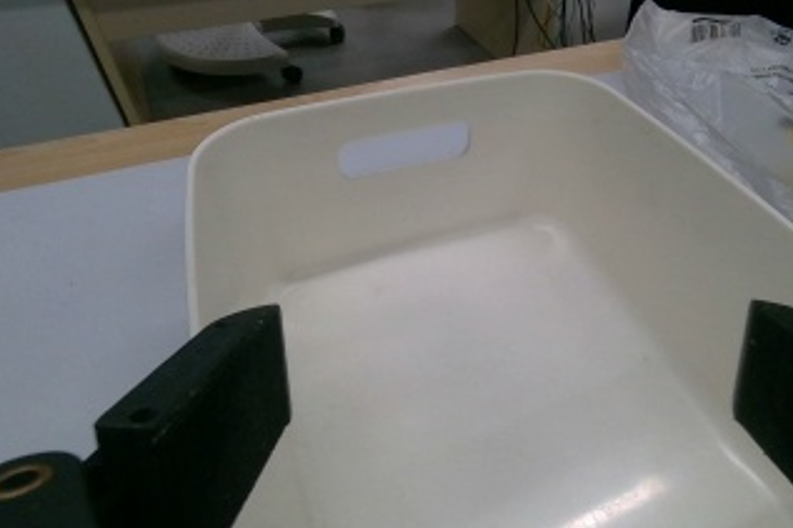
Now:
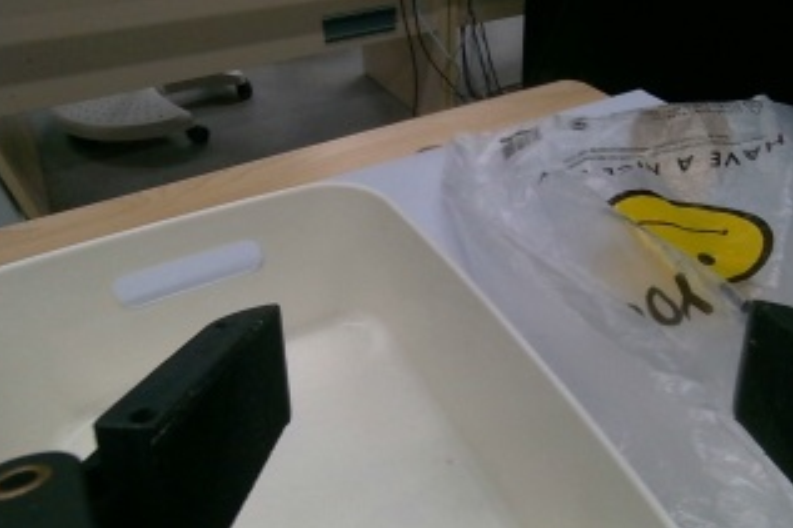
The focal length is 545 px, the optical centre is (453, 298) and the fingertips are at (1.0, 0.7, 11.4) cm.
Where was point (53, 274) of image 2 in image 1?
[295, 130]
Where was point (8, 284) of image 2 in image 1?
[259, 135]
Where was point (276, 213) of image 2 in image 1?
[491, 97]
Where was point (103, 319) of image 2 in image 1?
[324, 186]
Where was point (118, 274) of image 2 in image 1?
[347, 140]
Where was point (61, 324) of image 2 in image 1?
[290, 185]
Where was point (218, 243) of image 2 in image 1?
[434, 122]
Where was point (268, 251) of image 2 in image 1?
[475, 137]
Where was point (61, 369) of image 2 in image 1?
[281, 233]
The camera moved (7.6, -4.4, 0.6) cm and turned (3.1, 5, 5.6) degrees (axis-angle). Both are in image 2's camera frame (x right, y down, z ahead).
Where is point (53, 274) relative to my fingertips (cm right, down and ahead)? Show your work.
Same point in image 1: (295, 130)
Lens distortion: small
Without the rotation = (295, 130) rotated by (-3.1, -5, -5.6) degrees = (230, 176)
Parallax in x = 230 - 53 = 177 px
Pixels from centre = 230 - 453 = -223 px
Depth = (focal length × move right - pixels from centre × move ahead) / parallax = (545 × 7.6 - (-223) × 0.6) / 177 = (4142 - (-133.8)) / 177 = 4275.8 / 177 = 24.2 cm
Right of the camera ≈ -18.0 cm
Down from the camera ≈ -1.1 cm
From the fingertips = (right, down, depth) - fingertips = (-18.0, -1.1, 24.2) - (1.0, 0.7, 11.4) = (-19.0, -1.8, 12.8) cm
Would the fingertips close on that exact spot? no
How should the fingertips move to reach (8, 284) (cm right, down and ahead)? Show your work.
Same point in image 1: (259, 135)
Lens distortion: small
Without the rotation = (259, 135) rotated by (-3.1, -5, -5.6) degrees = (193, 184)
Parallax in x = 193 - 8 = 185 px
Pixels from centre = 193 - 453 = -260 px
Depth = (focal length × move right - pixels from centre × move ahead) / parallax = (545 × 7.6 - (-260) × 0.6) / 185 = (4142 - (-156)) / 185 = 4298 / 185 = 23.2 cm
Right of the camera ≈ -19.2 cm
Down from the camera ≈ -0.6 cm
From the fingertips = (right, down, depth) - fingertips = (-19.2, -0.6, 23.2) - (1.0, 0.7, 11.4) = (-20.2, -1.3, 11.8) cm
Would the fingertips close on that exact spot? no
